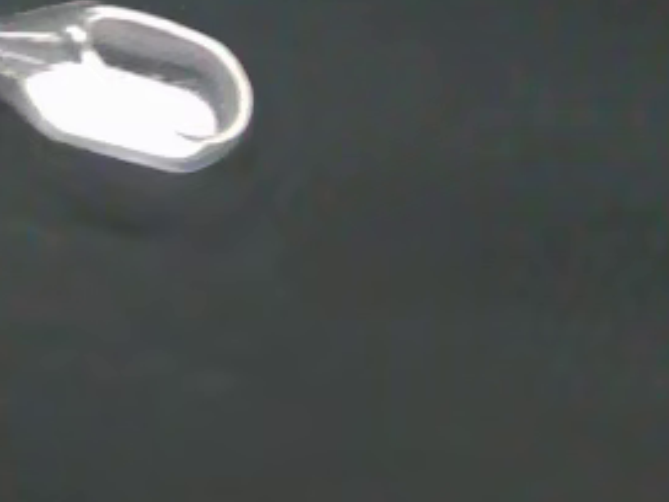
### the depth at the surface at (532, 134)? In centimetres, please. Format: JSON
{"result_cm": 41.1}

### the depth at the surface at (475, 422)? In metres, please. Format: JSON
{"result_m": 0.359}

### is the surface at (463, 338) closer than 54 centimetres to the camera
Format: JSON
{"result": true}

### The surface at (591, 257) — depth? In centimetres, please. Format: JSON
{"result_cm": 39.3}

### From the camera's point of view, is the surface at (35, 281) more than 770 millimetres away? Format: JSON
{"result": false}

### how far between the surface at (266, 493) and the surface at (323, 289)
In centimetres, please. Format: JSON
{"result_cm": 5.8}

